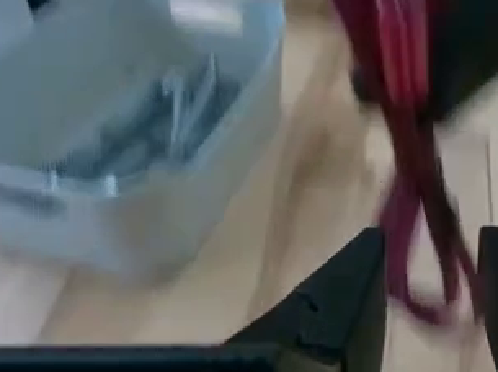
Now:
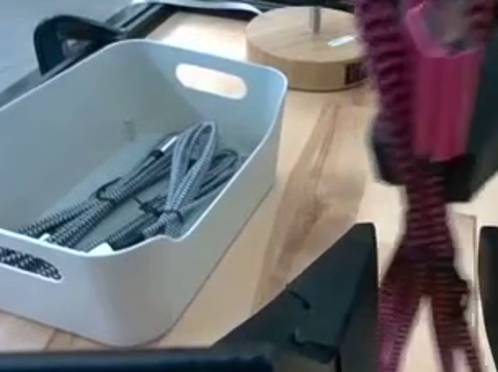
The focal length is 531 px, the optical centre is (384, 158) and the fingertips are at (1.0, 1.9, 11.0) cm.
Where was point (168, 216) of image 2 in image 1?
[175, 151]
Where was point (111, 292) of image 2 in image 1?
[123, 232]
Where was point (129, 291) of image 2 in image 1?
[142, 228]
